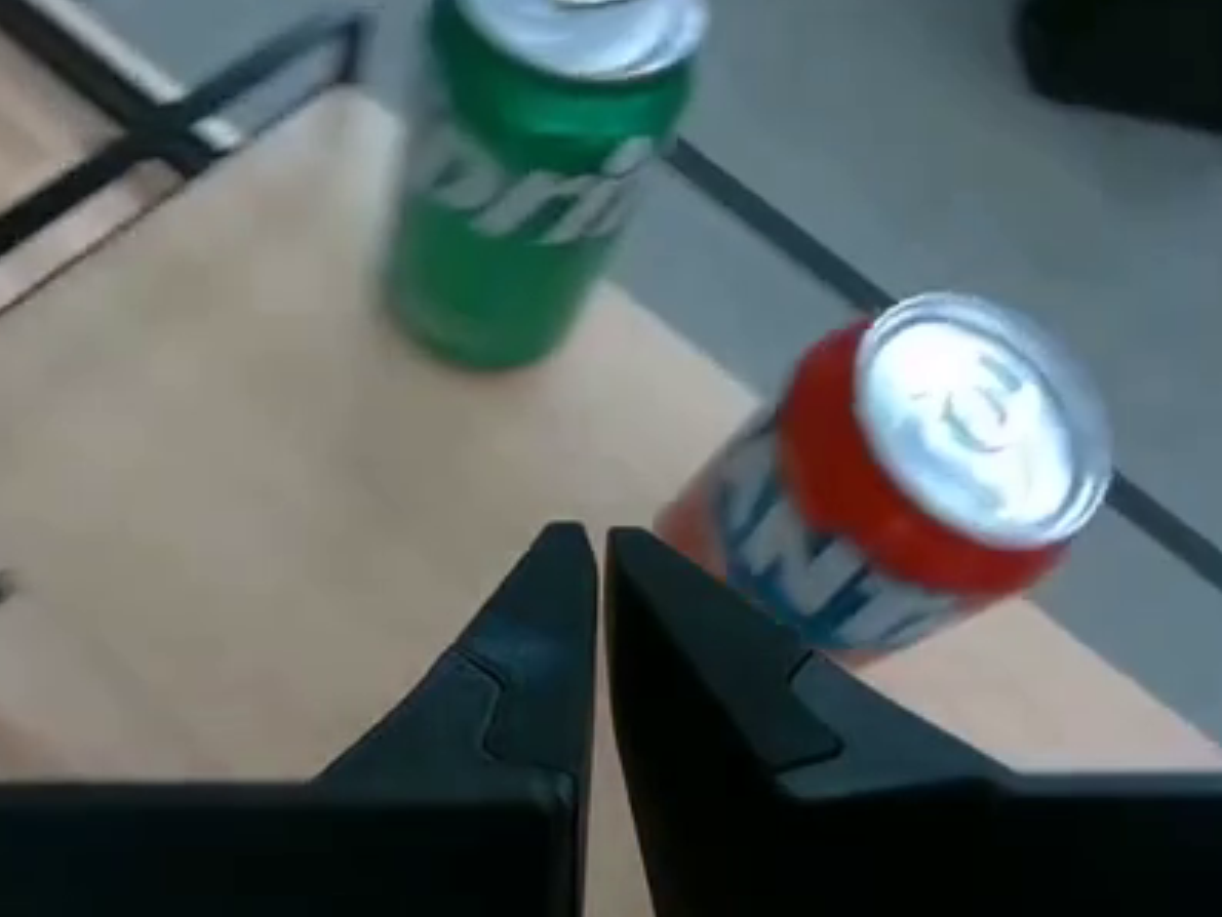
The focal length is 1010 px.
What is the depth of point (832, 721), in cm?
6.4
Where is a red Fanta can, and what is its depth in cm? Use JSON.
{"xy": [894, 503], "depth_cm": 18.5}
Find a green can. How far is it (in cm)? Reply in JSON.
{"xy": [567, 13], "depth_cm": 22.0}
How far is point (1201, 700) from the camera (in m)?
1.51
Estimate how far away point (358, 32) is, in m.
0.34
